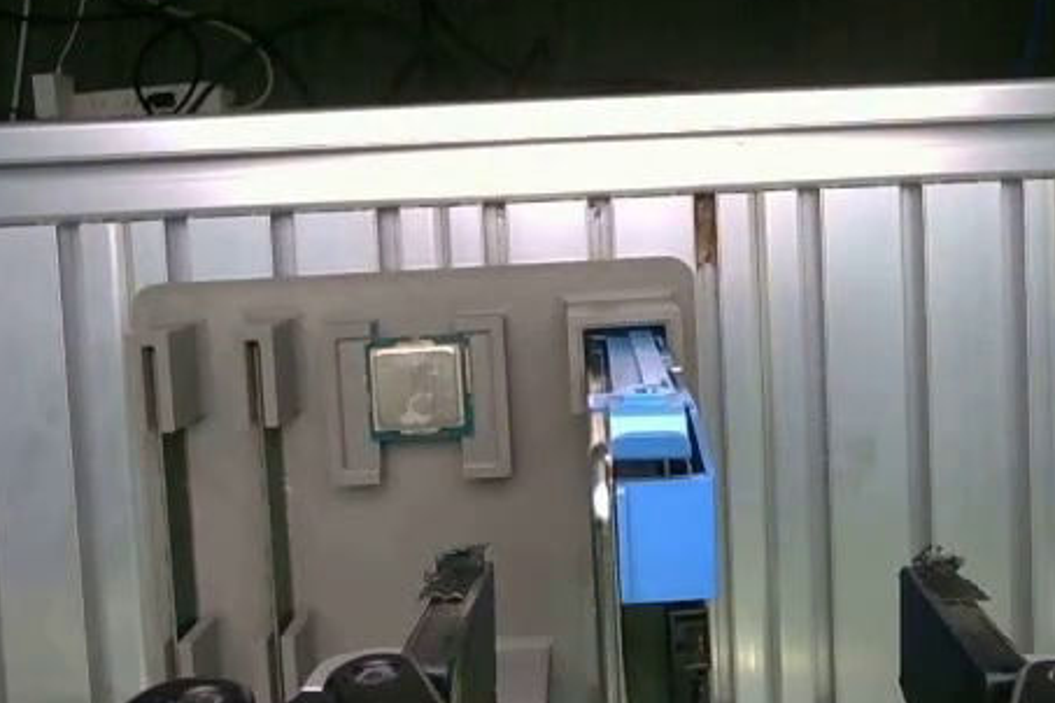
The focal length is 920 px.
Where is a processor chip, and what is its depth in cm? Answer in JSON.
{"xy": [420, 375], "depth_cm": 32.7}
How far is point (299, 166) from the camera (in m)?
0.34
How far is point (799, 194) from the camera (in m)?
0.35
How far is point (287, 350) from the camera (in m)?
0.33
